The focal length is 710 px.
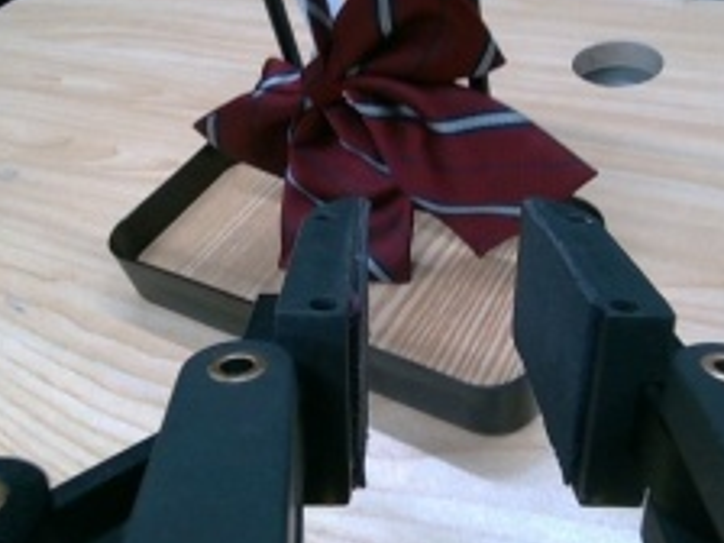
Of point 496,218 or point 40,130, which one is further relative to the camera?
point 40,130

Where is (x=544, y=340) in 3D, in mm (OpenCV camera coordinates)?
(24, 9, 90)

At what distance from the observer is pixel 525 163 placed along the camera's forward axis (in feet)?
0.813

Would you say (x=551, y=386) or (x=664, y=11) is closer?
(x=551, y=386)

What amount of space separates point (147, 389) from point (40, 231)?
14.4 centimetres

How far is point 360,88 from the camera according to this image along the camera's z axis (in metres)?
0.245

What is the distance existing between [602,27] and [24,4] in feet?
1.657

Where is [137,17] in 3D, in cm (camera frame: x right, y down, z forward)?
(-17.9, -20.3, 55.6)

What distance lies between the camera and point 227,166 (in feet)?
1.197

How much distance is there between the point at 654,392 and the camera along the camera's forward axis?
2.92 inches

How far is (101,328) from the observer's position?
1.045 ft

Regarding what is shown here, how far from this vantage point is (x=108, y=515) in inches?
2.66

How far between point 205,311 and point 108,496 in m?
0.233

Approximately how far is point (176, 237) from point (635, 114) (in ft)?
0.775

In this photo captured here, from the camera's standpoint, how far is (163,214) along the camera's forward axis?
339 millimetres

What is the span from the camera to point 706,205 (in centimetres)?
29.7

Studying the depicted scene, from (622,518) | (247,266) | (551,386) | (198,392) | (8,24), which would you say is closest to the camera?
(198,392)

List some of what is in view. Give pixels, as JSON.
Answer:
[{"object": "bow tie", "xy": [392, 111]}]
